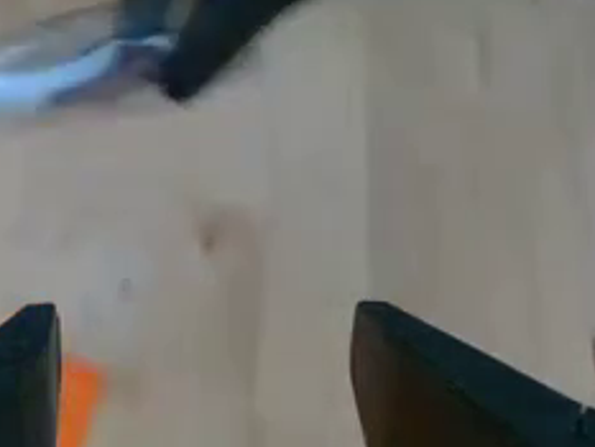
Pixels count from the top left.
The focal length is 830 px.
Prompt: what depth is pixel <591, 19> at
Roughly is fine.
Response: 491 millimeters

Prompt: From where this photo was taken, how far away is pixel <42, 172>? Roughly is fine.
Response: 383 millimeters

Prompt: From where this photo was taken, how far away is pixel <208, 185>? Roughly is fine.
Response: 394 millimeters

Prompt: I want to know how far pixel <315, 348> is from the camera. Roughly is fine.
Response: 360 millimeters

